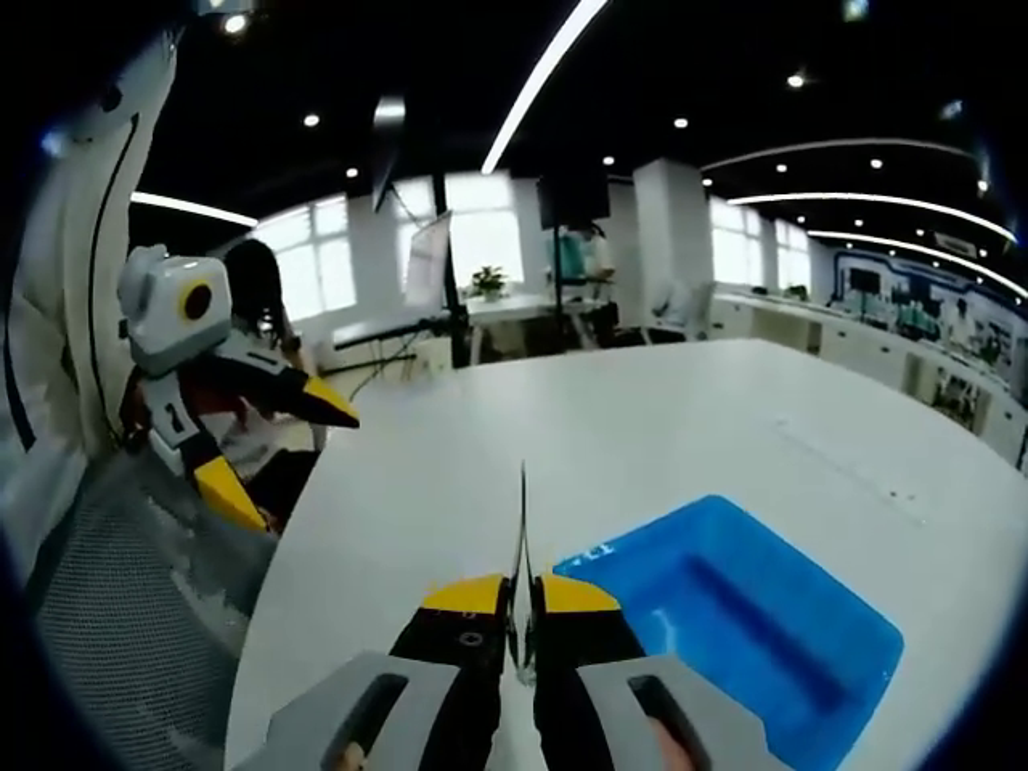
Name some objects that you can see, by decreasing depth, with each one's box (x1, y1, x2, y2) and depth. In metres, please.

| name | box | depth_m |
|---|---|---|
| green potted plant | [469, 265, 506, 300] | 2.935 |
| white cabinet | [708, 297, 753, 341] | 2.654 |
| white desk | [467, 294, 602, 365] | 2.043 |
| black monitor | [538, 162, 610, 230] | 1.529 |

